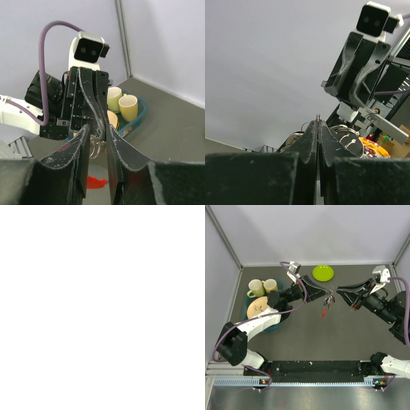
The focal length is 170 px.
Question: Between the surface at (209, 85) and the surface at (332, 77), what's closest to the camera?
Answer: The surface at (332, 77)

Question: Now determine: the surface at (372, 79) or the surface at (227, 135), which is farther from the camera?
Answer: The surface at (227, 135)

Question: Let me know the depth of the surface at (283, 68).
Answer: ~693 mm

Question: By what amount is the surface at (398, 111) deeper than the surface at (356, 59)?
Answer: ~4151 mm

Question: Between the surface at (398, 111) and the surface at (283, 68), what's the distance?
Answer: ~4539 mm

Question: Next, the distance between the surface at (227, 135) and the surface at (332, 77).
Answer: ~656 mm

